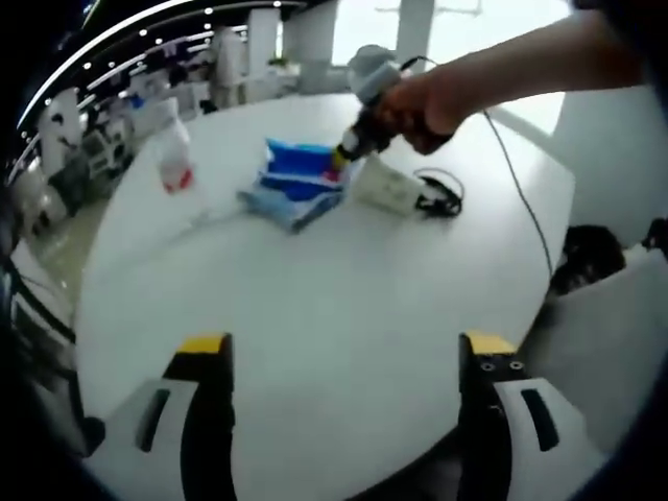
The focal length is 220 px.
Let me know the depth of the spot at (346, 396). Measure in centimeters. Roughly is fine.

Roughly 15 centimeters.

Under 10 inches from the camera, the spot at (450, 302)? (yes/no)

Yes.

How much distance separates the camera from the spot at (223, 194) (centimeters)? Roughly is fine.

Roughly 31 centimeters.

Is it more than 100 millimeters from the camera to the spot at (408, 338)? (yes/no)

Yes.

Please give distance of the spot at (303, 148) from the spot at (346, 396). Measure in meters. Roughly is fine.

Roughly 0.33 meters.

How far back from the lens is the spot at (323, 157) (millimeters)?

Roughly 320 millimeters.

